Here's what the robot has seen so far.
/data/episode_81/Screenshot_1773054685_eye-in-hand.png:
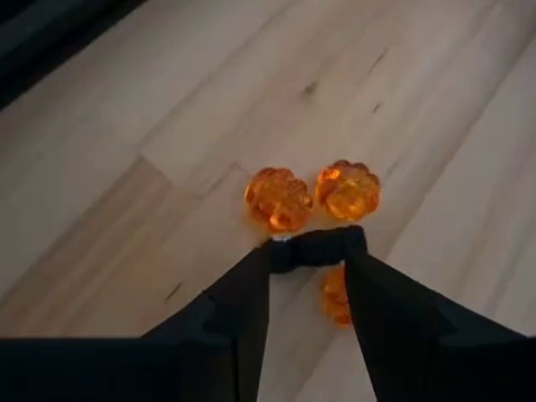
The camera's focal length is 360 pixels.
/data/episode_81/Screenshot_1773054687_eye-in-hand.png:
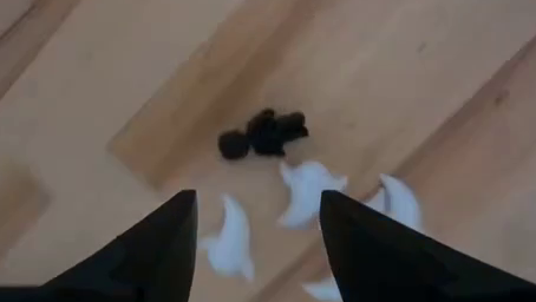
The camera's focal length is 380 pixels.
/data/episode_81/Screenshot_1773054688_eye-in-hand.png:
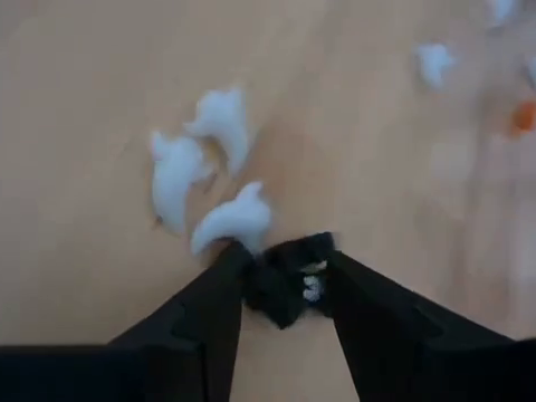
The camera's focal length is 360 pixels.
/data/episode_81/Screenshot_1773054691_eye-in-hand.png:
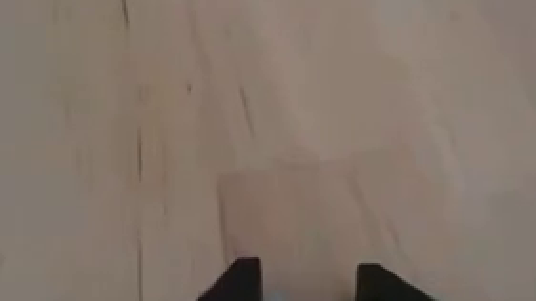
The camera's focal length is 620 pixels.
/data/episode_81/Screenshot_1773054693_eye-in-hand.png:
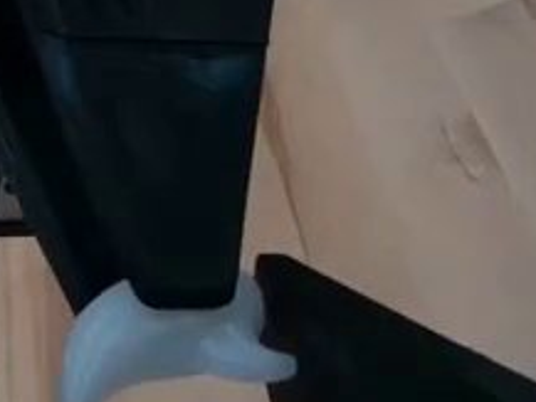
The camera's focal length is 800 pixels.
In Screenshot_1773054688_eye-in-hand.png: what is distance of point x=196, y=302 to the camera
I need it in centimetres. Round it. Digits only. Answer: 7
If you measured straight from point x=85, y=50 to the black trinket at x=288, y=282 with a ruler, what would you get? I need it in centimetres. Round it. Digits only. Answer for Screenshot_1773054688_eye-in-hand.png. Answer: 11
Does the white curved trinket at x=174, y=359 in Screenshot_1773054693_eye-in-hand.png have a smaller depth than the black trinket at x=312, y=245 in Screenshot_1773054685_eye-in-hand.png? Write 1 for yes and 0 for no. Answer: 1
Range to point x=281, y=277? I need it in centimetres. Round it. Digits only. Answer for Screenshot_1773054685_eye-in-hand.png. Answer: 13
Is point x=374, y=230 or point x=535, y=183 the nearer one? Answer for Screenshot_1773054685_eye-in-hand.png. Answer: point x=374, y=230
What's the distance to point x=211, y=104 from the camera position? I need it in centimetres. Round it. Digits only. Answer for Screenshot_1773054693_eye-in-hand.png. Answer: 10
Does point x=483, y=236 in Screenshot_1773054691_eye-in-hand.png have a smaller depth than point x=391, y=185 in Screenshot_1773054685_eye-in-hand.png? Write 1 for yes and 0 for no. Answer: 1
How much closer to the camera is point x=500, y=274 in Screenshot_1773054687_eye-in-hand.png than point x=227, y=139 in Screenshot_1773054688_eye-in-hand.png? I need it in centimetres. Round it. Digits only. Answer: 7
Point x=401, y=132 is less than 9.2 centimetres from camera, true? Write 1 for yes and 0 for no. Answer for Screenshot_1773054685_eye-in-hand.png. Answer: 0
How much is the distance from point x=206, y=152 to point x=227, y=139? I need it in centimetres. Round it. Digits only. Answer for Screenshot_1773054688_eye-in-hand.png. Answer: 1
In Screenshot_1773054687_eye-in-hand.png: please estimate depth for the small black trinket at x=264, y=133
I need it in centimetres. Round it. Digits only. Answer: 15
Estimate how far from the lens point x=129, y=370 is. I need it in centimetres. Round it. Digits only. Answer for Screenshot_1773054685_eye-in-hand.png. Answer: 4
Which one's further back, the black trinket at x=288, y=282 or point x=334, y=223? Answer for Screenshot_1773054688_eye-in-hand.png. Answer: point x=334, y=223
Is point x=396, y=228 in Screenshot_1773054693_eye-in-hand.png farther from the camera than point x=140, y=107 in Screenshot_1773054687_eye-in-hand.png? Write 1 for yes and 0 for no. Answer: 1
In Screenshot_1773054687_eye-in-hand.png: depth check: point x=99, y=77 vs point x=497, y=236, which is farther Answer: point x=497, y=236
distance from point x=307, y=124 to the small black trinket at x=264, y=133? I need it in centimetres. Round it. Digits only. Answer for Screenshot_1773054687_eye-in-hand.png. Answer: 2
